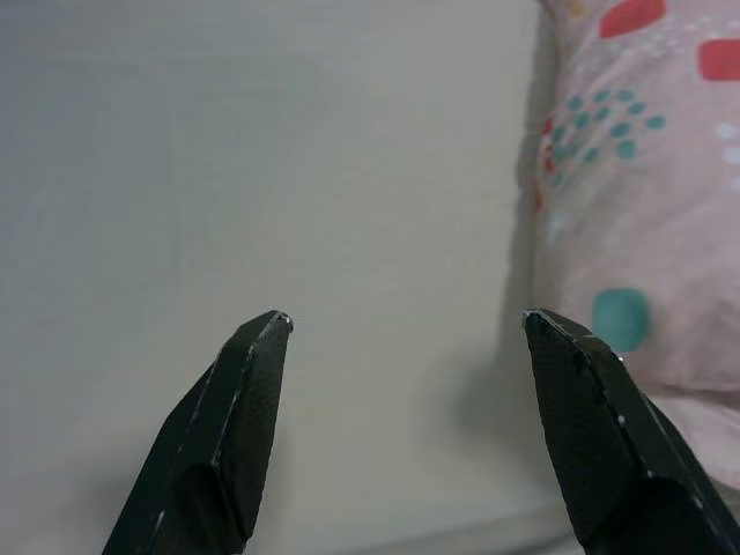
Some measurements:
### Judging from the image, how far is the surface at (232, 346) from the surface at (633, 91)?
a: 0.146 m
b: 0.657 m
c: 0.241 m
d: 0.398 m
d: 0.398 m

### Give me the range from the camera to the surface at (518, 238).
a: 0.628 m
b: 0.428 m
b: 0.428 m

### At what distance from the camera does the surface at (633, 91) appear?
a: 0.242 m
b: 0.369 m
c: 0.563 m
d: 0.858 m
b: 0.369 m

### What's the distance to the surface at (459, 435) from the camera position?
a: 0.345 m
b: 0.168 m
a: 0.345 m

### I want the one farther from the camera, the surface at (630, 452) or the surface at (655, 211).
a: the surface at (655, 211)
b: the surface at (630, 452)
a: the surface at (655, 211)

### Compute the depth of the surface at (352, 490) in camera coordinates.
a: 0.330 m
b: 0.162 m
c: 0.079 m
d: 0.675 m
a: 0.330 m

